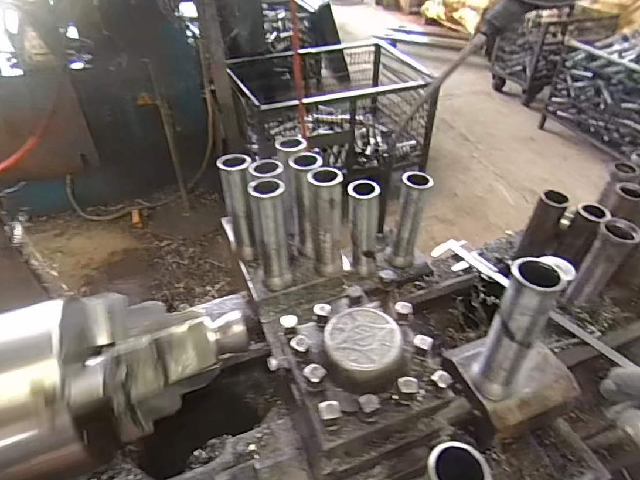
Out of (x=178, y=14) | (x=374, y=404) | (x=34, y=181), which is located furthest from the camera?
(x=178, y=14)

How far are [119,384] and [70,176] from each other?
2.142 metres

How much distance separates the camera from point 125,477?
2.149 feet

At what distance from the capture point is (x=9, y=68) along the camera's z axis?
1945 mm

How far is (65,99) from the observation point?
208.0 centimetres

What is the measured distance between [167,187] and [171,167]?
0.382 feet

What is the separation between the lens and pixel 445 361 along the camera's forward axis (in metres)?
0.574

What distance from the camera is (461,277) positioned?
0.846 m

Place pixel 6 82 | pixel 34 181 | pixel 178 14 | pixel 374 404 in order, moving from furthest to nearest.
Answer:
1. pixel 178 14
2. pixel 34 181
3. pixel 6 82
4. pixel 374 404

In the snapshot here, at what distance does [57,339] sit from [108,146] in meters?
2.036

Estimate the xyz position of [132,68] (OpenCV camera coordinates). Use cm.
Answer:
(-88.8, -81.6, 203.3)

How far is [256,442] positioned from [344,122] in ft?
6.625

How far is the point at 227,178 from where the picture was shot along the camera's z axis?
0.687 meters

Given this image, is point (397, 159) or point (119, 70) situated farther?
point (397, 159)

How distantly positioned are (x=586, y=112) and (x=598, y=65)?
26.5 centimetres

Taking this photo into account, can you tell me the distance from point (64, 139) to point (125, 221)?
19.25 inches

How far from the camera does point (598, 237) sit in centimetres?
68.8

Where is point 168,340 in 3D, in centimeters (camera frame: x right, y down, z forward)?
(-17.8, 11.8, 50.1)

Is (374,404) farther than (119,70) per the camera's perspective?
No

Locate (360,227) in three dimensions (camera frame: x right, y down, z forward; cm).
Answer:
(7.4, -2.3, 75.7)

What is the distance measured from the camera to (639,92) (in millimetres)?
2035

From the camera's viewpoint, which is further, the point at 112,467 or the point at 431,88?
the point at 431,88

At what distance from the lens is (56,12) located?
1.940 metres
